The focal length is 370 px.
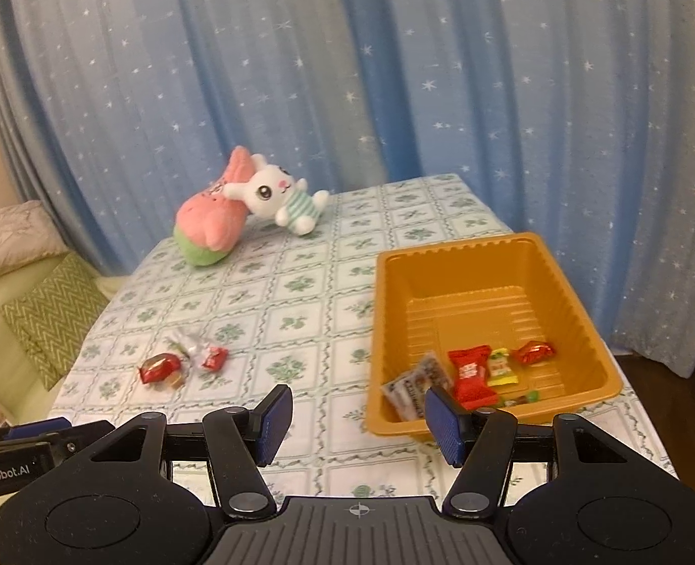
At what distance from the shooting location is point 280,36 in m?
0.791

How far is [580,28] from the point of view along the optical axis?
56.9 cm

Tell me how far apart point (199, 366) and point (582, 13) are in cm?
98.9

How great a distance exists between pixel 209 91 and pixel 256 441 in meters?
1.115

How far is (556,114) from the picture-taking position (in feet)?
2.396

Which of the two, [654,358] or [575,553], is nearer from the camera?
[575,553]

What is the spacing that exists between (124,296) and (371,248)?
1.759 feet

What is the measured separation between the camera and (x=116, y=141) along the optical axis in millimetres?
1051

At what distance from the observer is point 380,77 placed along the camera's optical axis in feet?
2.680

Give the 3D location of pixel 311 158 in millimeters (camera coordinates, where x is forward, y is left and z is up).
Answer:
(966, 96, 328)

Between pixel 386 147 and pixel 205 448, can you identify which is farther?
pixel 386 147

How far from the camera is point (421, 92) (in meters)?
0.802

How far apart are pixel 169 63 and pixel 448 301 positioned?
0.992 metres

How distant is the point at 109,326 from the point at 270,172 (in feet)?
1.432

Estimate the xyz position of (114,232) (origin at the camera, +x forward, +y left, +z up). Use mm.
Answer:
(1324, 941, 213)

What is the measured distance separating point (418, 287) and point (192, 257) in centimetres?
44.8

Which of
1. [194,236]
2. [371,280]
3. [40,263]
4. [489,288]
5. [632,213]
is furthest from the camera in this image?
[40,263]

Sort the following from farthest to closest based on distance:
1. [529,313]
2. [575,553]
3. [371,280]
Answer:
[371,280] > [529,313] > [575,553]

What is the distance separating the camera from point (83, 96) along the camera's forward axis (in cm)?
97.8

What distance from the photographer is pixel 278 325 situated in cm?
52.3

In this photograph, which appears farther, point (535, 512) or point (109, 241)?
point (109, 241)

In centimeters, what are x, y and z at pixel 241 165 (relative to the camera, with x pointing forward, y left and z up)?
(69.8, 20.7, 23.0)

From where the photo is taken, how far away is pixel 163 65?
869 mm
